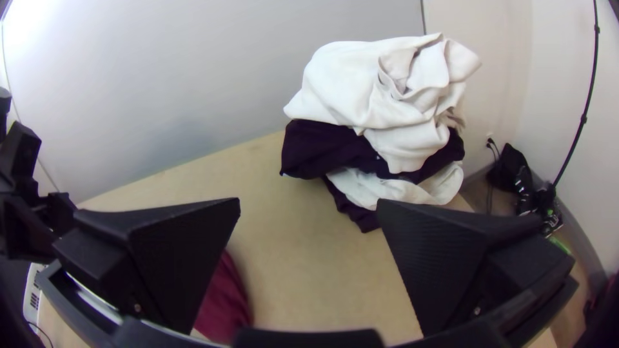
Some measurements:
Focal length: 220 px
Which is the far one, the spot at pixel [171, 280] or the spot at pixel [495, 106]? the spot at pixel [495, 106]
How far off is the spot at pixel [147, 288] from whoever took this picture? 0.039 m
Estimate depth: the spot at pixel [297, 37]. 0.553 m
Kindly provide the distance between the spot at pixel [280, 261] and the spot at pixel [495, 106]. 1.236 m
Looking at this photo, would you say the spot at pixel [473, 232] is nearer to the camera than the spot at pixel [376, 136]? Reply YES or NO. YES
